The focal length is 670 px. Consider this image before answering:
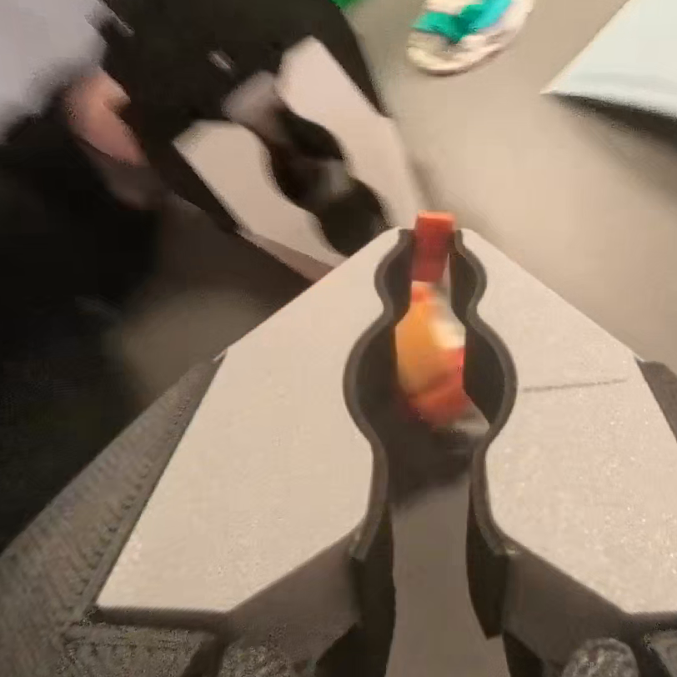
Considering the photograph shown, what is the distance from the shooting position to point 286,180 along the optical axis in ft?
0.971

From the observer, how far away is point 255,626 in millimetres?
68

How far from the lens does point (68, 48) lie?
299.4 cm

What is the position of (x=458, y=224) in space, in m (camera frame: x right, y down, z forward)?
(0.050, -0.047, 0.260)

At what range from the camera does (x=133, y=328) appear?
37.6 centimetres

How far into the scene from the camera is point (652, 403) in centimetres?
8.3

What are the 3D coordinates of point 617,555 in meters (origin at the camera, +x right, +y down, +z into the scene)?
(0.029, 0.022, 0.067)

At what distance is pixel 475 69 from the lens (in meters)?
0.303

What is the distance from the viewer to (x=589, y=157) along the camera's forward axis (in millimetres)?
233

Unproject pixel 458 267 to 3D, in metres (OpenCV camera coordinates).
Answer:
(0.023, -0.014, 0.122)

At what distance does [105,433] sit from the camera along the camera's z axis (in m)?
0.335

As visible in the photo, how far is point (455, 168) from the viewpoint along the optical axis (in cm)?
27.8
